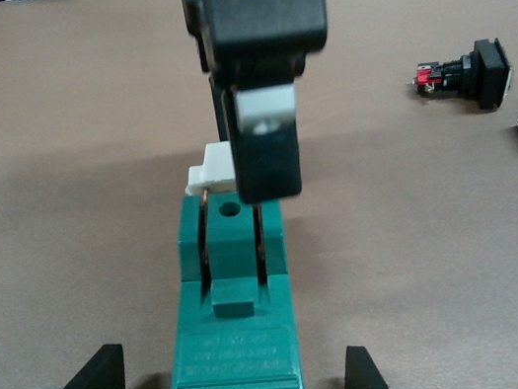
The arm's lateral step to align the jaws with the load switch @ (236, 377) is 3 mm to the right.
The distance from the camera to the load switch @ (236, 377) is 122 mm.
